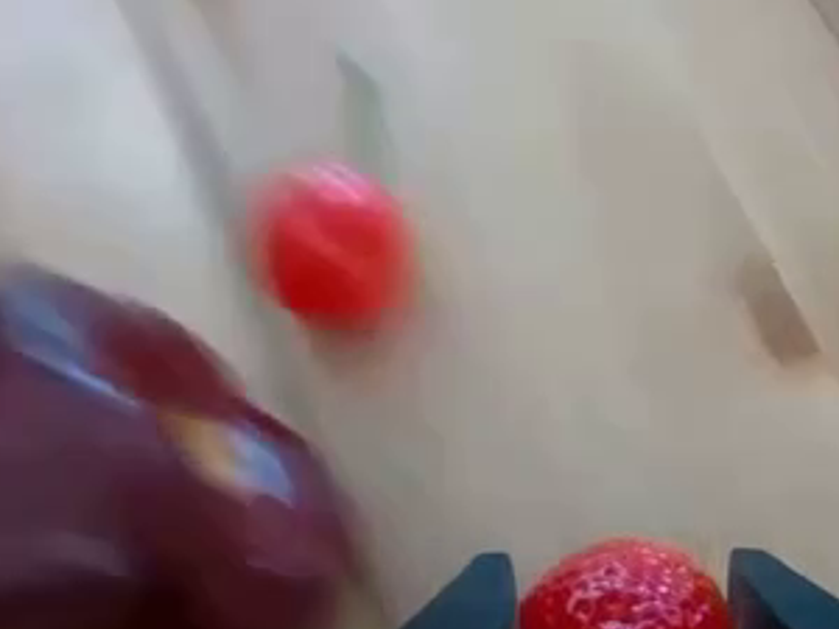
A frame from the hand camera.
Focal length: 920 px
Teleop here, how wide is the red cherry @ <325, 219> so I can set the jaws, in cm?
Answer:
2.5 cm
